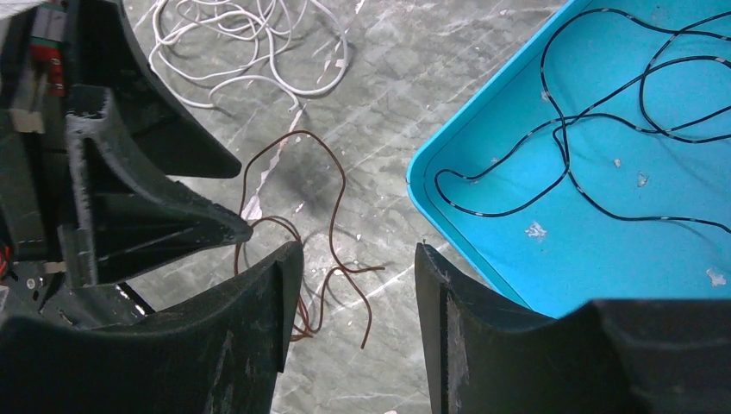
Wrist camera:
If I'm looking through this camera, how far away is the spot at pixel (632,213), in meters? Maybe 0.204 meters.
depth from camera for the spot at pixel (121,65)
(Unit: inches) Depth: 6.7 inches.
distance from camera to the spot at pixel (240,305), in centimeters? 8.3 centimeters, roughly.
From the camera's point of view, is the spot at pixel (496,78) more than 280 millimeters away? no
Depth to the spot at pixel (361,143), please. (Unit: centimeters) Its depth is about 25.2 centimeters.
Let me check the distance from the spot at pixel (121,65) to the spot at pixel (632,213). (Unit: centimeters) It comes to 26.9 centimeters.
